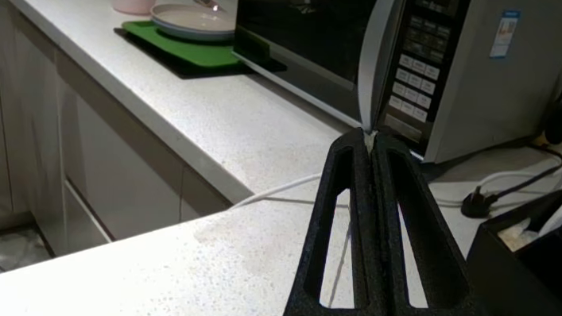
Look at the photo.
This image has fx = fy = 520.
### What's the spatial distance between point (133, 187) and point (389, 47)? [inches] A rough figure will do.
22

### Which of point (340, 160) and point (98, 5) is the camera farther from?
point (98, 5)

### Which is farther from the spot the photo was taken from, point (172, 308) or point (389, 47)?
point (389, 47)

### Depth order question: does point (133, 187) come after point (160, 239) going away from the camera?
Yes.

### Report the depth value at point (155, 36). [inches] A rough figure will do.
42

